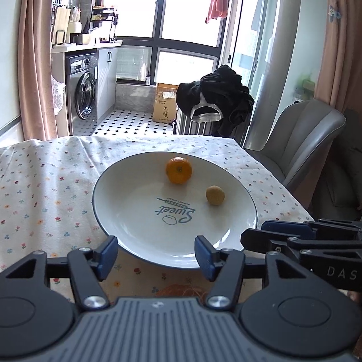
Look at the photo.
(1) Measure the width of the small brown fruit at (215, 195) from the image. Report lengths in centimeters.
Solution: roughly 2.8 centimeters
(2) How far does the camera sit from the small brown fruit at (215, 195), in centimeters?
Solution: roughly 29.2 centimeters
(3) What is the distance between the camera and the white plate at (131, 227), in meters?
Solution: roughly 0.252 meters
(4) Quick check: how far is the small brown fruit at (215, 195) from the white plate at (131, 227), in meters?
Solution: roughly 0.126 meters
